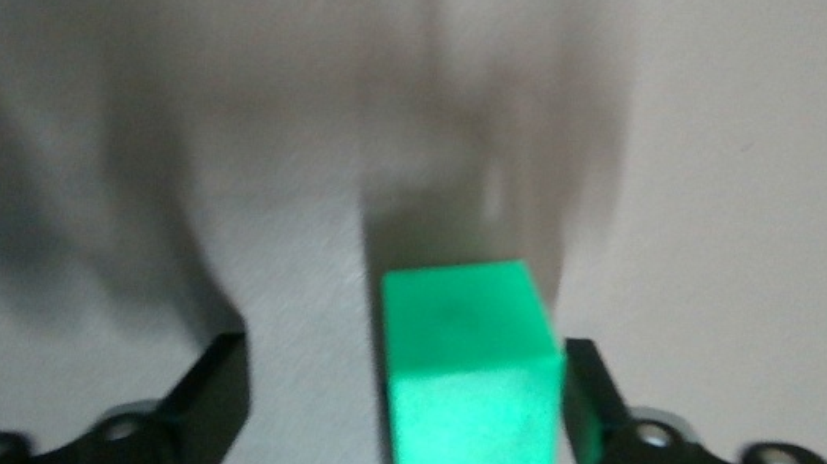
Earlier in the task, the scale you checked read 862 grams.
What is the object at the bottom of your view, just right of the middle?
A green block
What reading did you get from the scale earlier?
The scale read 862 grams.
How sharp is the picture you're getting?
Somewhat blurry and grainy
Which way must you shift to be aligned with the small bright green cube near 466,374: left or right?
right
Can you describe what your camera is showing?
A green block sits on a pale surface between two black gripper fingers, with soft shadows stretching across the surface.
